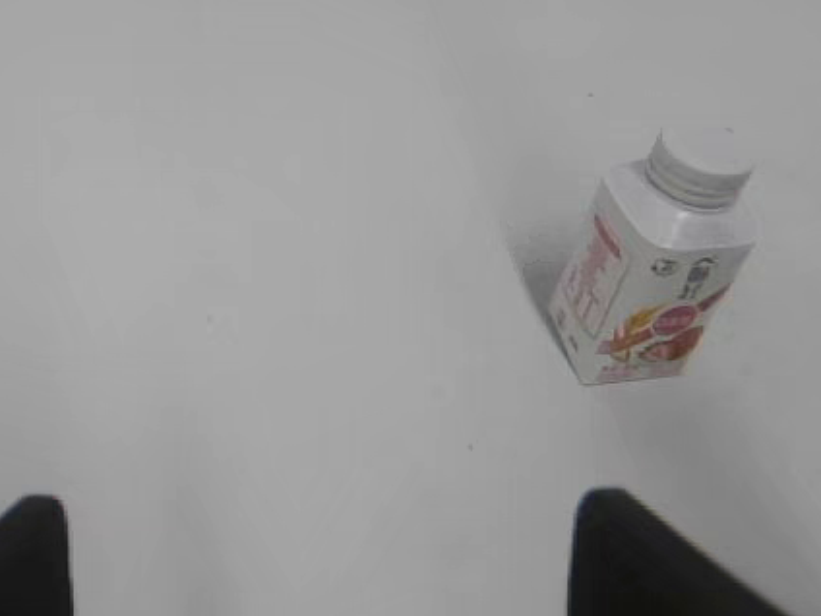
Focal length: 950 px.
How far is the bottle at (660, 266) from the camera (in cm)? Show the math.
Actual size ≈ 6.4 cm
Edge pixels: (587, 229), (722, 297)
Apparent size = √((722 − 587)² + (297 − 229)²) = 151 px
Depth = focal length × actual size ÷ apparent size = 950 × 6.4 ÷ 151 = 40.3 cm
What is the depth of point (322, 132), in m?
0.580
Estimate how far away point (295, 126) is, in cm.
58.3
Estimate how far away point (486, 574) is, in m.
0.385
